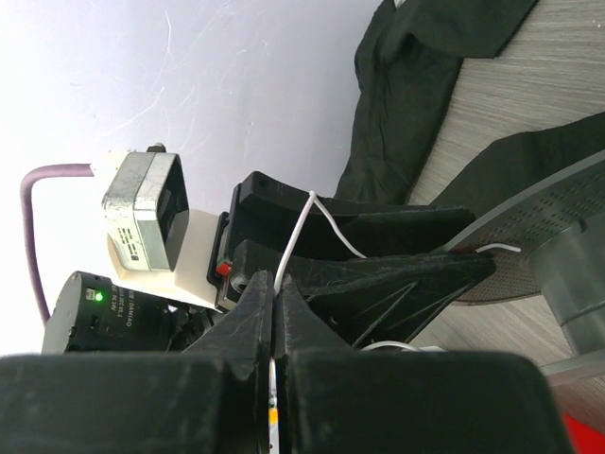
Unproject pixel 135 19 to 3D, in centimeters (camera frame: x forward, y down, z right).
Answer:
(52.6, -27.2, -21.9)

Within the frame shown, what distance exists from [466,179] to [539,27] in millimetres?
148

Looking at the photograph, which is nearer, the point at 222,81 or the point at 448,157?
the point at 448,157

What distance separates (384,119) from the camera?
0.545m

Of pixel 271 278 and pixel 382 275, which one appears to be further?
pixel 382 275

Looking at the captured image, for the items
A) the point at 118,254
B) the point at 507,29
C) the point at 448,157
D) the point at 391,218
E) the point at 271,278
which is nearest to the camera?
the point at 271,278

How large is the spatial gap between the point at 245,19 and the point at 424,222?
1.580ft

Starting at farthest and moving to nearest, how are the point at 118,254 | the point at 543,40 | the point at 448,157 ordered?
the point at 448,157 > the point at 543,40 > the point at 118,254

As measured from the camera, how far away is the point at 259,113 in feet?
2.092

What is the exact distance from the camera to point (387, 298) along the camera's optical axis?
0.647ft

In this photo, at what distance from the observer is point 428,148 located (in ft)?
1.639

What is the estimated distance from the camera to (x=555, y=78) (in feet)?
1.172

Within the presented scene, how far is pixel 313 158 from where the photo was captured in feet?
2.312

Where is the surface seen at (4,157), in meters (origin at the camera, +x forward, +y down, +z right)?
(0.538, -0.095, -0.409)

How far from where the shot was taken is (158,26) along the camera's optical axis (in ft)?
1.768

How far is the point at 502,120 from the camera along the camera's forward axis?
407 millimetres

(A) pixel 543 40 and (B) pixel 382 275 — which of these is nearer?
(B) pixel 382 275

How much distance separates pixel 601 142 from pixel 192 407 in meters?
0.374

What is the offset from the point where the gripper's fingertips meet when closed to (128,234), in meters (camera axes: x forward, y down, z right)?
(0.023, -0.017, -0.065)

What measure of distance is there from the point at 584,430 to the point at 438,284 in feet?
0.800

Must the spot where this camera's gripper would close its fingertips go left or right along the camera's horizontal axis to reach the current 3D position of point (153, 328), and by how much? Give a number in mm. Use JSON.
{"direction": "left", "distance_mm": 74}

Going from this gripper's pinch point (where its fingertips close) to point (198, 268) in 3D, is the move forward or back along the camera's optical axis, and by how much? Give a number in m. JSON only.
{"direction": "forward", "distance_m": 0.050}

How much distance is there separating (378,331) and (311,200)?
7.6cm

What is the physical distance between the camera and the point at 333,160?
28.34 inches

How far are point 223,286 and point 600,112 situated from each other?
320 millimetres

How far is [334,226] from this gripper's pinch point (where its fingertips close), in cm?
7.5

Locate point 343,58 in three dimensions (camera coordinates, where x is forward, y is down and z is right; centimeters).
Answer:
(64.8, -26.5, 6.4)
